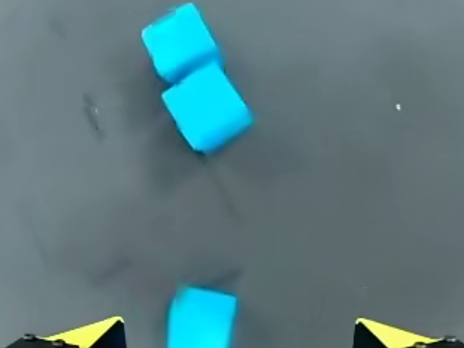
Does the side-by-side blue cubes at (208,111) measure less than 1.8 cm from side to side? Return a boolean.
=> false
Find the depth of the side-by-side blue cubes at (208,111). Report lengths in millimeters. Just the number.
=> 138
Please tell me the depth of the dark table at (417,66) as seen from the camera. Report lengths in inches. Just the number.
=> 5.8
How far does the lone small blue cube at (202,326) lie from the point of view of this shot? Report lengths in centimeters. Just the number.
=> 14.9
